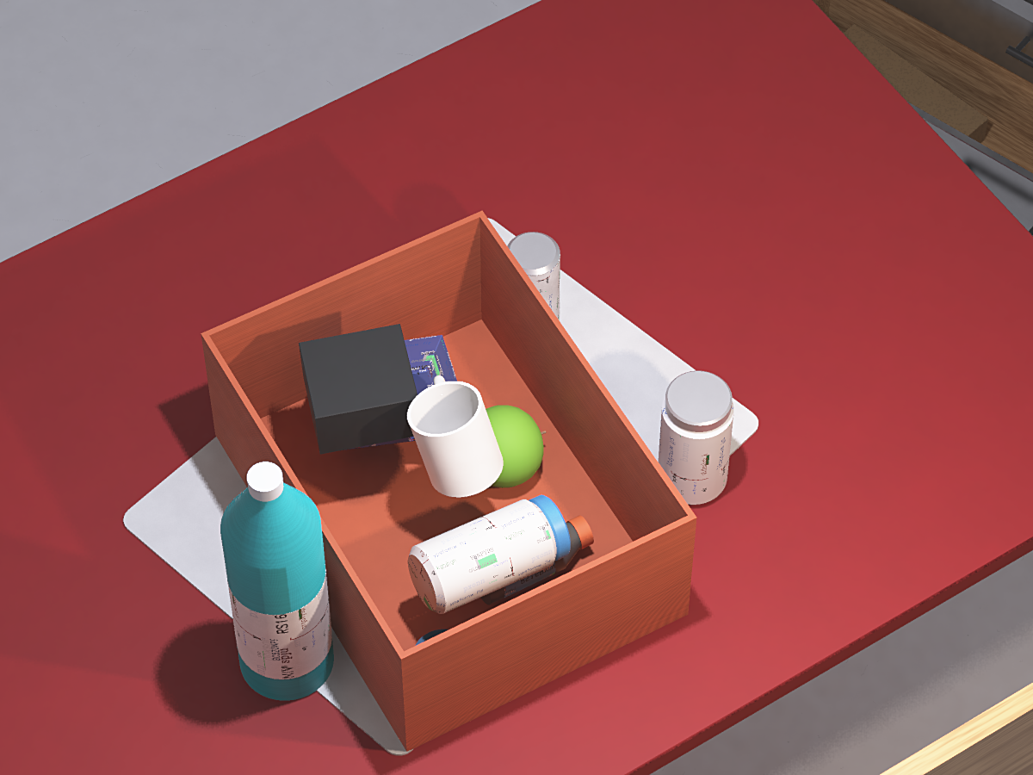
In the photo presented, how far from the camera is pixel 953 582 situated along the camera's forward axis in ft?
9.611

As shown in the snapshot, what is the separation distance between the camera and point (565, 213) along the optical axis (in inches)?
125.35

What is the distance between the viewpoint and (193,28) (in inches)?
175.40

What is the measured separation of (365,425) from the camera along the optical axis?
285.2cm

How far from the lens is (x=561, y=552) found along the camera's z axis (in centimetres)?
284.3

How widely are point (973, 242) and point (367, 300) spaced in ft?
2.115

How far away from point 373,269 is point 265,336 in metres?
0.121

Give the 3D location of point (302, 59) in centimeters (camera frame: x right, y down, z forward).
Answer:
(-30.7, -47.0, 442.1)

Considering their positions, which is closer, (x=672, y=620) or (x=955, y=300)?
(x=672, y=620)

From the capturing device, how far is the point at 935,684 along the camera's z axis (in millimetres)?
3837

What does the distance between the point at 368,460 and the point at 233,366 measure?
0.549ft

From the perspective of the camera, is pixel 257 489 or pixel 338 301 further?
pixel 338 301

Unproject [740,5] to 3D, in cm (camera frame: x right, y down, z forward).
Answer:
(24.3, -41.4, 334.7)

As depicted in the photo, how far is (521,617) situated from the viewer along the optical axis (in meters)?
2.740

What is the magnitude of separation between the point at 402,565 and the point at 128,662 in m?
0.274

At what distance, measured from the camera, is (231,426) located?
2932mm

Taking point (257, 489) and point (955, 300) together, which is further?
point (955, 300)
